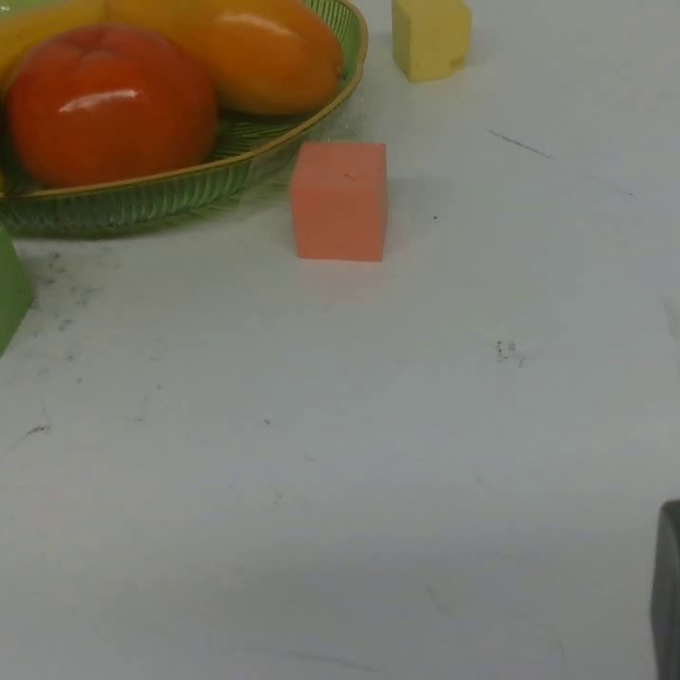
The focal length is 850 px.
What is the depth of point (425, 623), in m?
0.241
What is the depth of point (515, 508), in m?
0.269
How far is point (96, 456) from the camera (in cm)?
28.2
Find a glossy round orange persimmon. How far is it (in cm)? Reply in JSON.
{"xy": [111, 95], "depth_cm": 34.3}
